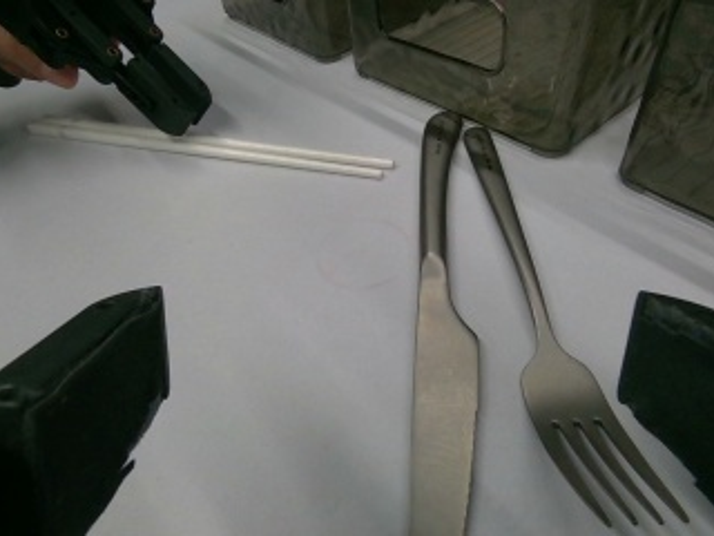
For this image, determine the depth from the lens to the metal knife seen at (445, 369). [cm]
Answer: 15.9 centimeters
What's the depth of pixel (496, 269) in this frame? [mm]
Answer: 186 millimeters
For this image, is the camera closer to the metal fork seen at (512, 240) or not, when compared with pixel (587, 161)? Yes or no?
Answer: yes
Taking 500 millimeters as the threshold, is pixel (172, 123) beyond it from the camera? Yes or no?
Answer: no
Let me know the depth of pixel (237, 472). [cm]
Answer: 14.6 centimeters
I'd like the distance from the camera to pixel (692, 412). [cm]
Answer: 7.3 centimeters
